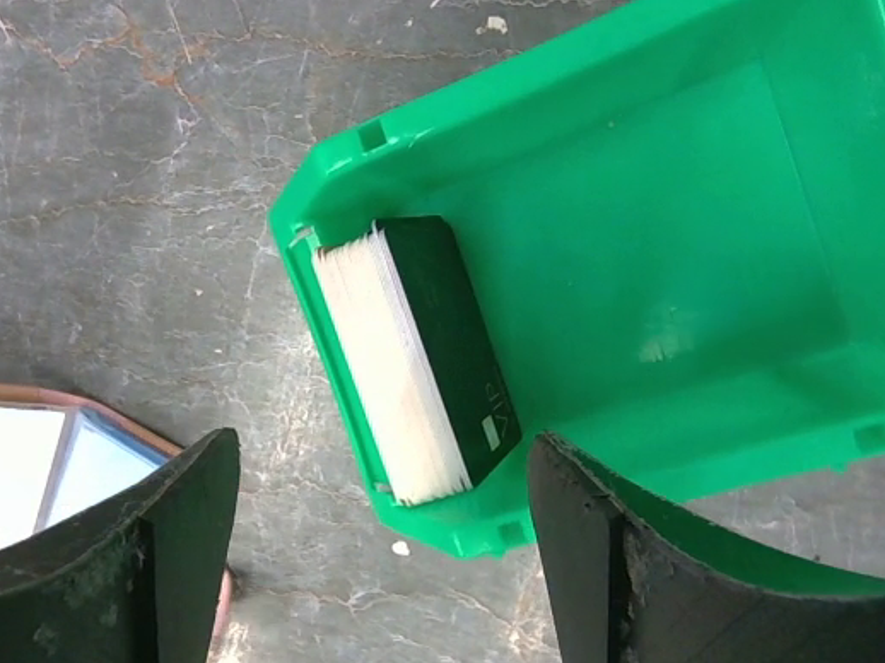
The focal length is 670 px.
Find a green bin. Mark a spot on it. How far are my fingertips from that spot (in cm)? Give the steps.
Where the fingertips would meet: at (380, 444), depth ~ 14.9 cm
Green bin: at (667, 243), depth ~ 23.3 cm
Forward = object depth - fingertip depth = 23.3 - 14.9 = 8.4 cm
Right of the fingertips ~ 9.9 cm
Down from the fingertips ~ -6.0 cm
Straight-line distance = sqrt(forward**2 + right**2 + down**2) = sqrt(8.4**2 + 9.9**2 + (-6.0)**2) = 14.3 cm
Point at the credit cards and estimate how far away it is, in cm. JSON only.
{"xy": [419, 354], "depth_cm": 20.5}
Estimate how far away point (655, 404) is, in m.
0.239
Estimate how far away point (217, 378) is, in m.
0.288
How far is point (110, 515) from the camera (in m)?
0.096
